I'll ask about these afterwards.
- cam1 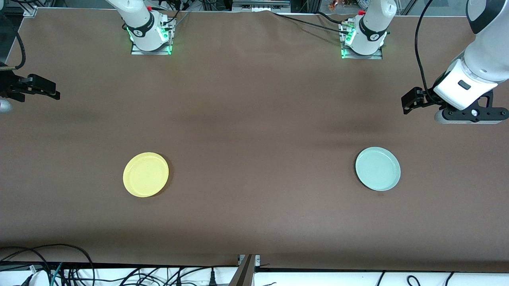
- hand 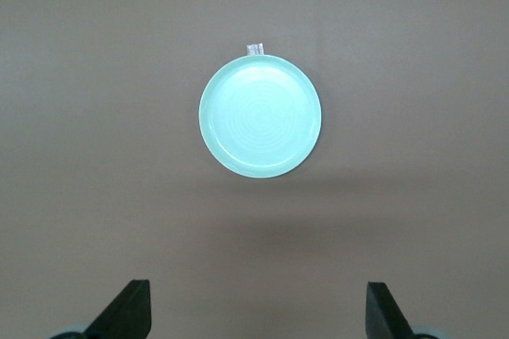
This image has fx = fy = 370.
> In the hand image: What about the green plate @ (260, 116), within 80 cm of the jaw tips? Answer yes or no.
yes
